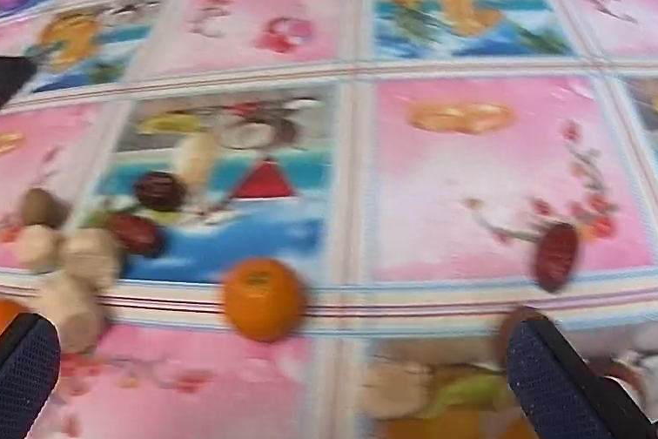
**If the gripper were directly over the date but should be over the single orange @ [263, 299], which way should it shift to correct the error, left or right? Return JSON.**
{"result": "left"}

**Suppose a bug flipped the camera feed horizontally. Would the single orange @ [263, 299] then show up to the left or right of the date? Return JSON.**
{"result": "right"}

